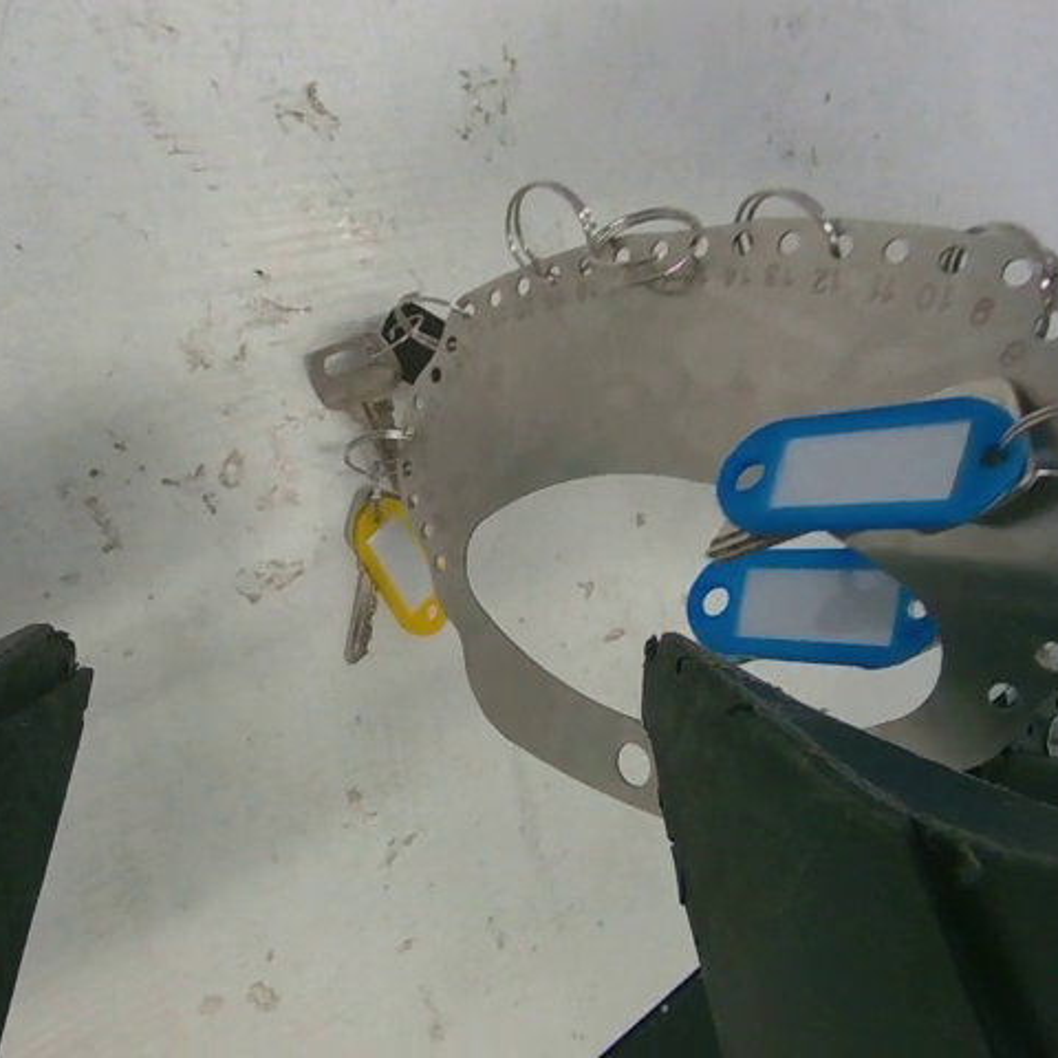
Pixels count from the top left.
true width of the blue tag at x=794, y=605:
0.8 in
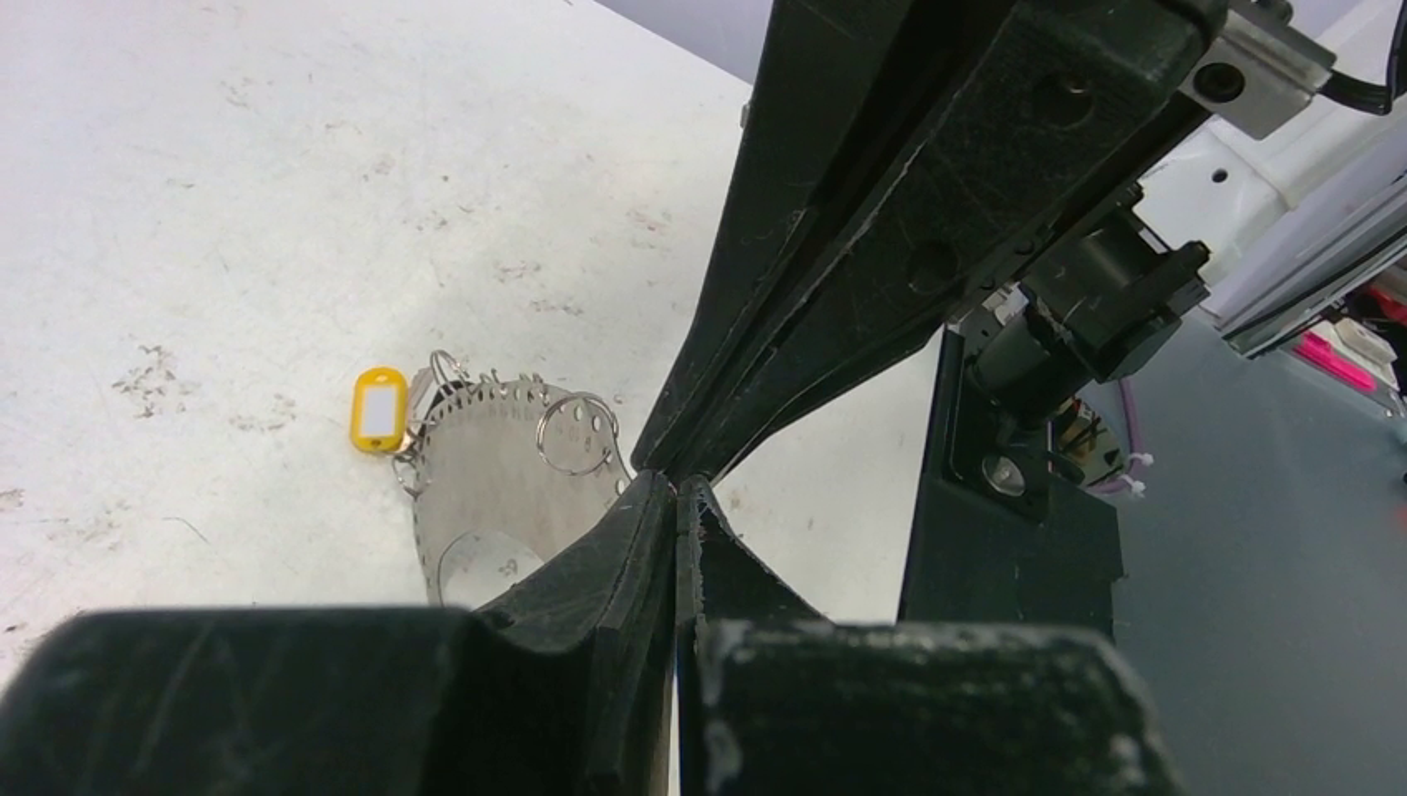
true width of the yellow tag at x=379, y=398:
0.9 in
